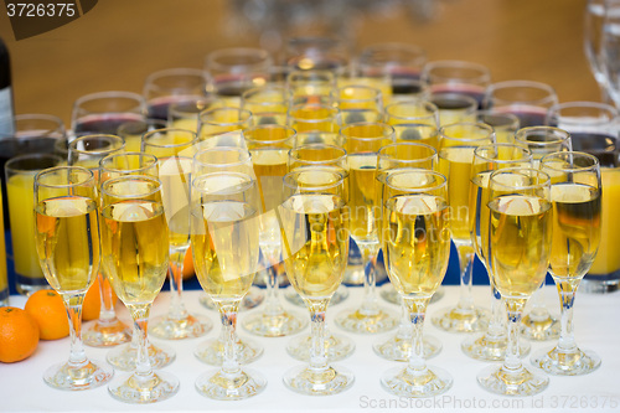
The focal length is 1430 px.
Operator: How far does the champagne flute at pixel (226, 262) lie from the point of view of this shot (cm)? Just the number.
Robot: 117.3
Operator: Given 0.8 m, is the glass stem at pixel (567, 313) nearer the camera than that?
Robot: no
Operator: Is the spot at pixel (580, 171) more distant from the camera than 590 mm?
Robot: yes
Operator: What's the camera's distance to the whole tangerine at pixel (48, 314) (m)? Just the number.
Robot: 1.299
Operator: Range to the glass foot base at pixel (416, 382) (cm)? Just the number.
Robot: 121.8
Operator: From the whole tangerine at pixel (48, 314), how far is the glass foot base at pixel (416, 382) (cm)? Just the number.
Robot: 34.2
